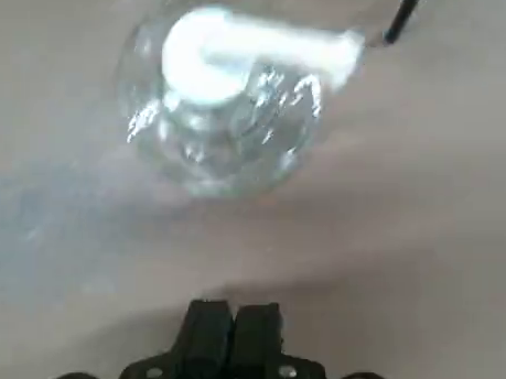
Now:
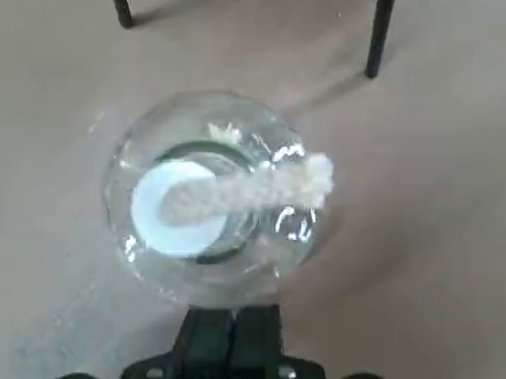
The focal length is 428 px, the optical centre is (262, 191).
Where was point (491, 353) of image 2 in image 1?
[420, 319]
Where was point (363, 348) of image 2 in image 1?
[310, 284]
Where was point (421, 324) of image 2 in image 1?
[368, 277]
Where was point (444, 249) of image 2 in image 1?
[409, 216]
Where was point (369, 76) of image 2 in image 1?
[390, 39]
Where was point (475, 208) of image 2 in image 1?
[446, 188]
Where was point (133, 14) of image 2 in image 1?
out of view
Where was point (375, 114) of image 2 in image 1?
[385, 75]
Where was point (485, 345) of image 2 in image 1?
[418, 311]
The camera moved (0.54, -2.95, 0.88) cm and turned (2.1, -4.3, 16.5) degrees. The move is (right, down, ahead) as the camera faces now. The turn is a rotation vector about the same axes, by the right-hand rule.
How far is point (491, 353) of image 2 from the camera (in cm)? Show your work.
Match in image 1: (420, 319)
Lens distortion: small
Corrected for the turn = (420, 319) rotated by (-2.1, 4.3, -16.5) degrees = (493, 283)
Disparity in y = 283 − 353 = -70 px
Pixels from centre = 283 − 191 = 92 px
Depth = (focal length × move down − pixels from centre × move ahead) ÷ disparity = (428 × (-2.95) − 92 × 0.88) ÷ (-70) = (-1262.6 − 80.96) ÷ (-70) = -1343.56 ÷ (-70) = 19.2 cm
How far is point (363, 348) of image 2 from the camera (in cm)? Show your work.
Match in image 1: (310, 284)
Lens distortion: small
Corrected for the turn = (310, 284) rotated by (-2.1, 4.3, -16.5) degrees = (370, 279)
Disparity in y = 279 − 348 = -69 px
Pixels from centre = 279 − 191 = 88 px
Depth = (focal length × move down − pixels from centre × move ahead) ÷ disparity = (428 × (-2.95) − 88 × 0.88) ÷ (-69) = (-1262.6 − 77.44) ÷ (-69) = -1340.04 ÷ (-69) = 19.4 cm
